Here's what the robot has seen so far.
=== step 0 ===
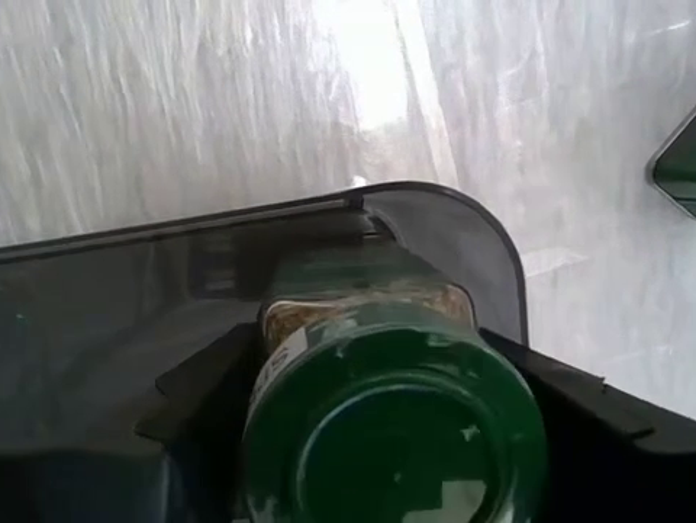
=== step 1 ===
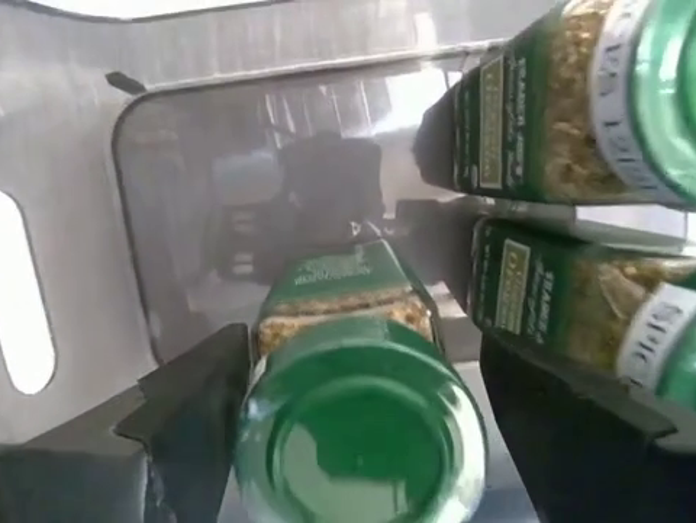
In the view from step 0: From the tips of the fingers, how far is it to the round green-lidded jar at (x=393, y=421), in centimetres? About 4.7 cm.
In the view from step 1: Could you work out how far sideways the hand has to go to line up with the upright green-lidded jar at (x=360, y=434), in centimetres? 0.5 cm to the left.
